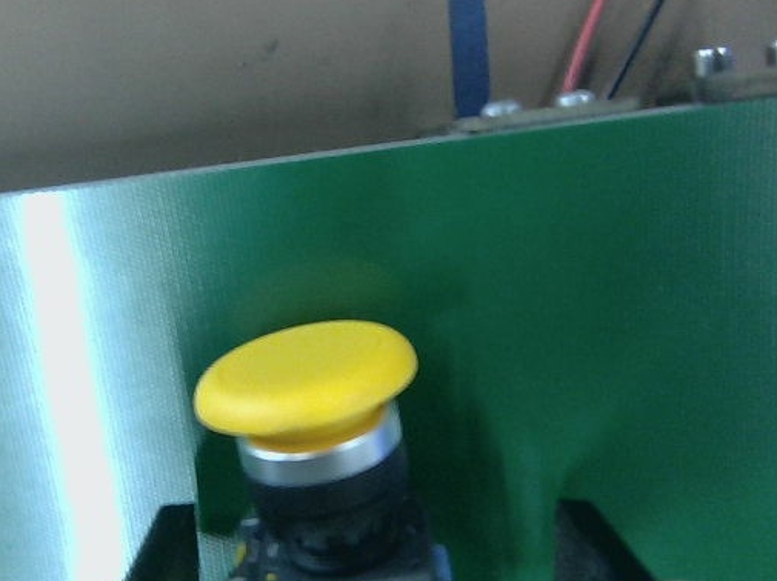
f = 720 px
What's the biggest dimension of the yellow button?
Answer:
Looks like 42 mm.
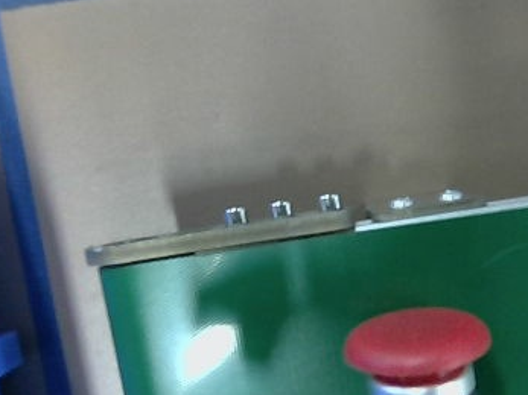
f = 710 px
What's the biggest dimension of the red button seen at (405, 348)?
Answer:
Looks like 42 mm.
